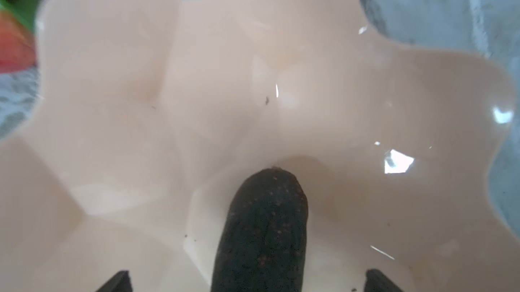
**Question:** Using clock directions with 12 straight ahead, is the fruit bowl at (117, 80) nearer 3 o'clock or 9 o'clock for someone behind the camera facing the same way? Return JSON.
**Answer:** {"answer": "9 o'clock"}

**Question:** If you counted objects on each side of the photo's vertical midline, which side's count, right or left, would include the fruit bowl at (117, 80)? Return JSON.
**Answer:** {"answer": "left"}

